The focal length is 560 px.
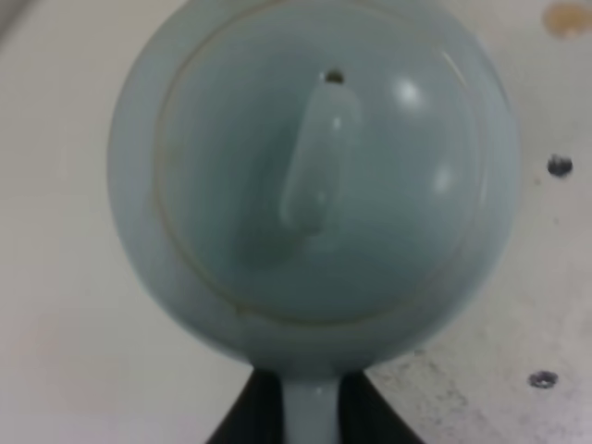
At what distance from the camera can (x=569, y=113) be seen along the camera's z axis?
0.235 meters

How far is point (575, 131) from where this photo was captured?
9.23 inches

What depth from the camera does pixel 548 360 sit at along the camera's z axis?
0.792 feet

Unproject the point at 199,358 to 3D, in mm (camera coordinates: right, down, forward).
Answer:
(-50, 72, 296)

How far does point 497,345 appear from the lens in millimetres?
248

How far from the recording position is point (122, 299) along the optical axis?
31.4 cm

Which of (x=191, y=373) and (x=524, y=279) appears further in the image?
(x=191, y=373)

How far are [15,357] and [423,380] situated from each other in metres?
0.245

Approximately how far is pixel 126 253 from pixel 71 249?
0.151ft

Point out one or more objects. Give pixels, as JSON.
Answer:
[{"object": "blue porcelain teapot", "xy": [314, 177]}]

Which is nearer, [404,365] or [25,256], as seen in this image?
[404,365]

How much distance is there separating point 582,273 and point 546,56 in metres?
0.092

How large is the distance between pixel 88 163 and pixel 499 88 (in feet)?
0.726

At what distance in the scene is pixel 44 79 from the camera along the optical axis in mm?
333

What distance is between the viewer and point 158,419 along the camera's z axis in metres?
0.308

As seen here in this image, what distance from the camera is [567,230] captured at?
23.5 cm

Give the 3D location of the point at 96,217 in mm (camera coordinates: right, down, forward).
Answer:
(-112, -2, 319)
